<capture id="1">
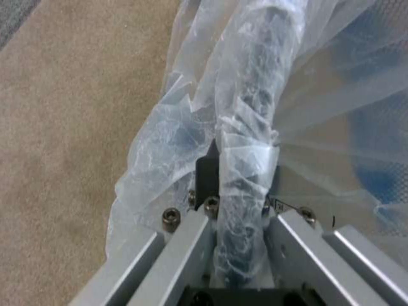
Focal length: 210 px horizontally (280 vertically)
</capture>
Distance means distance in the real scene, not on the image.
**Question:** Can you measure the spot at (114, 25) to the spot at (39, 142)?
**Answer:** 25.1 cm.

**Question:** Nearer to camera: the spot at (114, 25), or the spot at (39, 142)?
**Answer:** The spot at (39, 142).

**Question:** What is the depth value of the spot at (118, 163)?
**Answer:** 40.2 cm.

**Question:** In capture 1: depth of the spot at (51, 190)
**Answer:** 38.0 cm.

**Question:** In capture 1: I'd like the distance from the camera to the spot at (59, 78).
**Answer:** 43.3 cm.

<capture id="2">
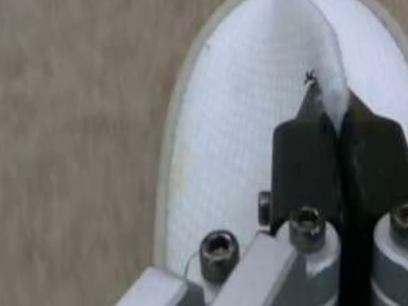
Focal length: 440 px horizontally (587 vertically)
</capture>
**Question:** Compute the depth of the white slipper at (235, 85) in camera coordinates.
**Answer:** 17.9 cm.

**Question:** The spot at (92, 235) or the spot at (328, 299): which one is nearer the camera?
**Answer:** The spot at (328, 299).

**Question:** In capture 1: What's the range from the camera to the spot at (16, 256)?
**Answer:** 35.1 cm.

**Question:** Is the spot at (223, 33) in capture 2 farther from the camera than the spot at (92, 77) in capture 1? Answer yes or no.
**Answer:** No.

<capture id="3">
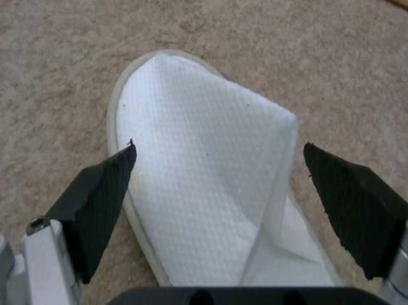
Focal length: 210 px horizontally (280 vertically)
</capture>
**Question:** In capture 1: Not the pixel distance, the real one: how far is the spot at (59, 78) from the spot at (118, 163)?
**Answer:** 19.9 cm.

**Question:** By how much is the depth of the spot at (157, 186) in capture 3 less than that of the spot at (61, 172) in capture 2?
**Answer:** 7.6 cm.

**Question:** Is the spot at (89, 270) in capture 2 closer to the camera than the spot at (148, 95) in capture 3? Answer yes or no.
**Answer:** No.

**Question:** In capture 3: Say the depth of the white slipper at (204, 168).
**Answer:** 12.9 cm.

